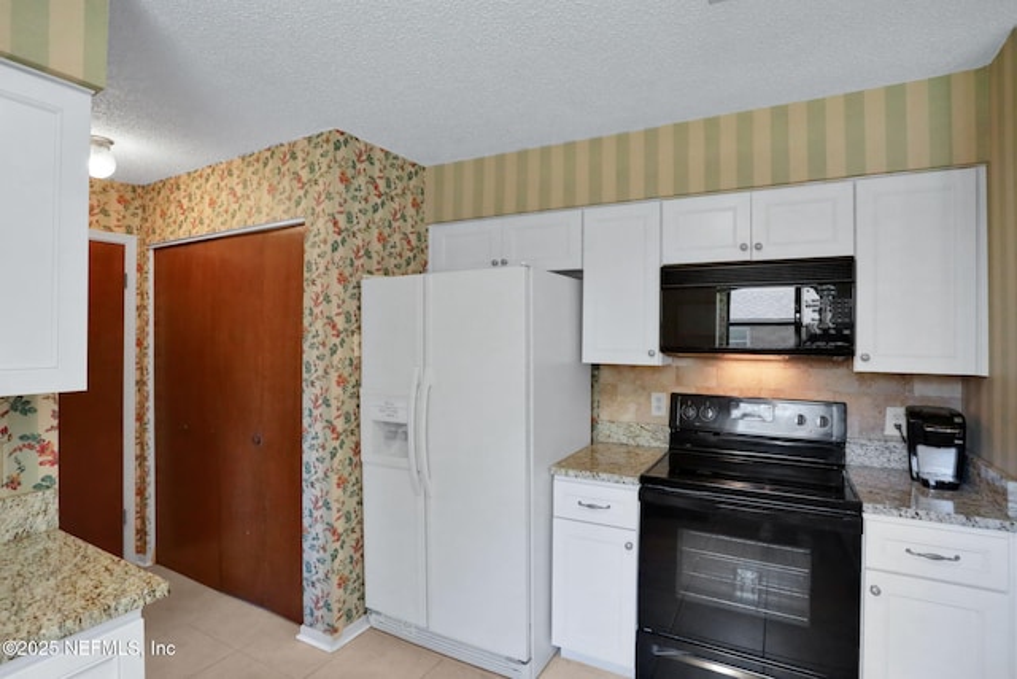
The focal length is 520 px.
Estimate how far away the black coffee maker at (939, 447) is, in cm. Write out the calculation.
Endpoints: (933, 405), (933, 488)
Physical size ~ 31.2 cm
Apparent size = 488 - 405 = 83 px
Depth = focal length * physical size / apparent size = 520 * 31.2 / 83 = 195.5 cm
